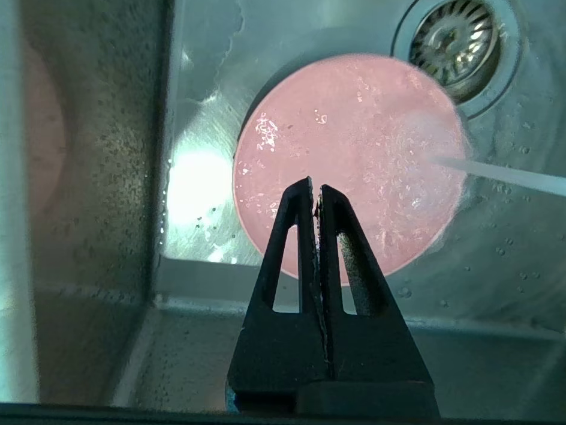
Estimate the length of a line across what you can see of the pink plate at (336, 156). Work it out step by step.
True size: about 19.5 cm
Edge pixels: (239, 139), (463, 179)
Apparent size = sqrt((463 - 239)^2 + (179 - 139)^2) = 228 px
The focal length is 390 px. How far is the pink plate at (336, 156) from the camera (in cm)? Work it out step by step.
Distance from the camera = focal length * true size / apparent size = 390 * 19.5 / 228 = 33.4 cm
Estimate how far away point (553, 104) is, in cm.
35.5
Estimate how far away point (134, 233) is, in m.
0.285
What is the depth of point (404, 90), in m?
0.309
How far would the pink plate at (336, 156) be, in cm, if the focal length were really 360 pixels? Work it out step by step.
Distance from the camera = focal length * true size / apparent size = 360 * 19.5 / 228 = 30.8 cm
